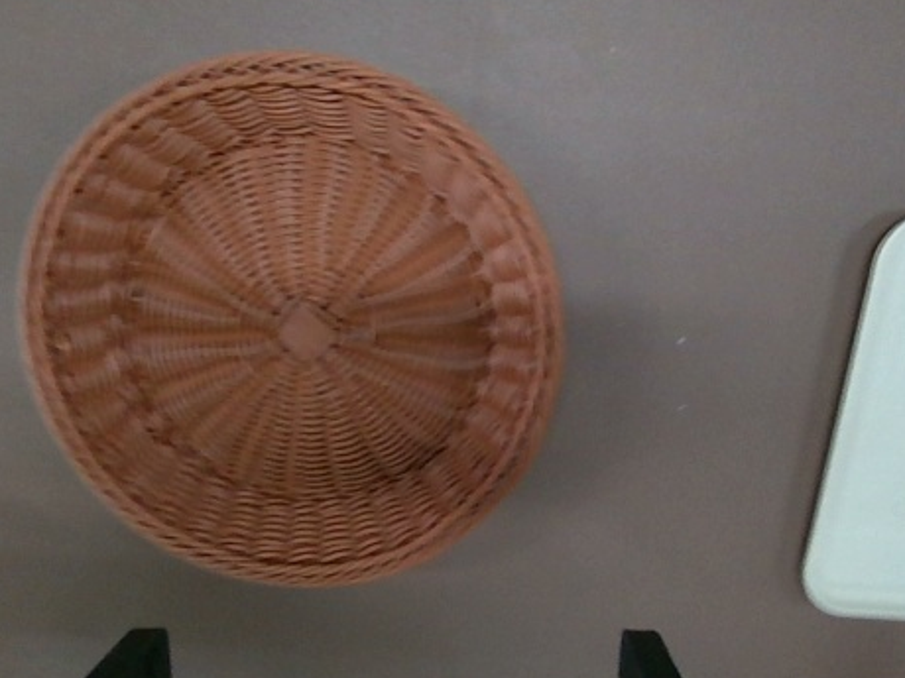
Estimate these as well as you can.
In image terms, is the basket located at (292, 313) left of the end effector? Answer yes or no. Yes
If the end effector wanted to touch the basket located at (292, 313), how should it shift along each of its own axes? 0.084 m left; 0.053 m up; 0.299 m forward
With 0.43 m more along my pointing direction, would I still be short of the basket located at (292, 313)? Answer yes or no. No
